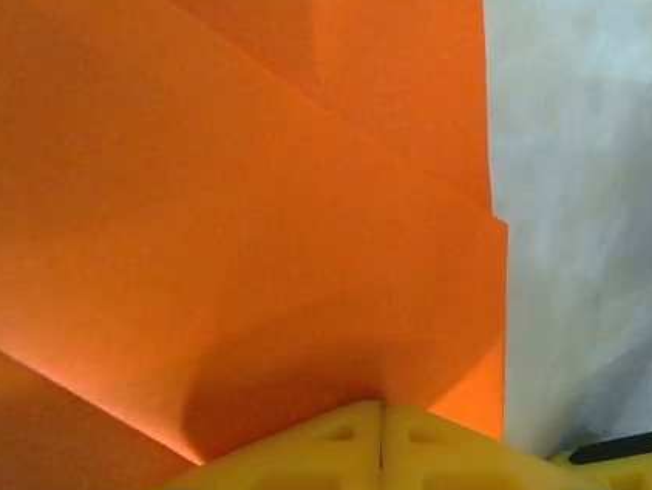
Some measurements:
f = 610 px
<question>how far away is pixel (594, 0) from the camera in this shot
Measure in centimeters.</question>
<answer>10.0 centimeters.</answer>
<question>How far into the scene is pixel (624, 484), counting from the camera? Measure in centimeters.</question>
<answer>12.8 centimeters.</answer>
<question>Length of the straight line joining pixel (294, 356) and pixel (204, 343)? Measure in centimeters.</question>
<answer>1.3 centimeters.</answer>
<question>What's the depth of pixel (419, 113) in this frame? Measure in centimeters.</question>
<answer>7.9 centimeters.</answer>
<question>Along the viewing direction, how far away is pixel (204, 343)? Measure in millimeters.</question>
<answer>70 millimeters.</answer>
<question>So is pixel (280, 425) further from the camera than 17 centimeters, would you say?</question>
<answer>No.</answer>
